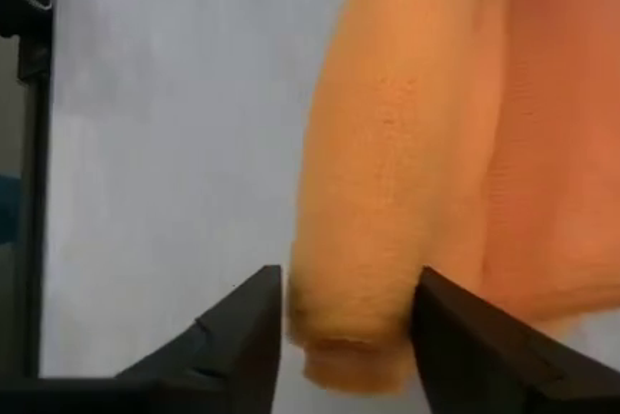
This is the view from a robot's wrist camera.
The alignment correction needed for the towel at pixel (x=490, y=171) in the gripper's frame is 3.9 cm to the right and 2.0 cm up.
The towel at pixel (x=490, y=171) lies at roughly 12.5 cm from the camera.
